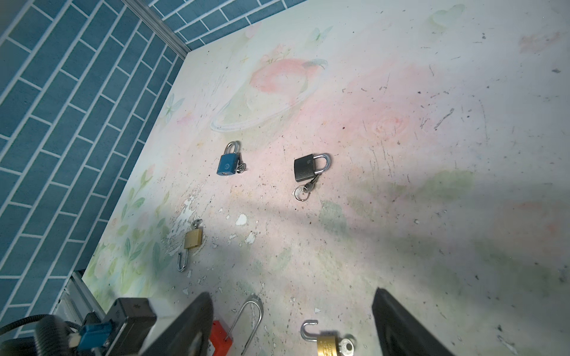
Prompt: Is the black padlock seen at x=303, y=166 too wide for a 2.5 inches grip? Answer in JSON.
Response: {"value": false}

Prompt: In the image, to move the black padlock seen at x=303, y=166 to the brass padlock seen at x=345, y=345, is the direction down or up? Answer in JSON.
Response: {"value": "down"}

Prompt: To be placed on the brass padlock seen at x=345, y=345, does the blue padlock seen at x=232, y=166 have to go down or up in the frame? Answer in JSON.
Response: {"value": "down"}

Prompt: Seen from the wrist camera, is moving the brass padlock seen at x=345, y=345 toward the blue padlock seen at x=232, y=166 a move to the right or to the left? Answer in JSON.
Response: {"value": "left"}

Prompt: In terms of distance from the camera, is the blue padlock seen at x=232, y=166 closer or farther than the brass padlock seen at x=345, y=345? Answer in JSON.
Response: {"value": "farther"}

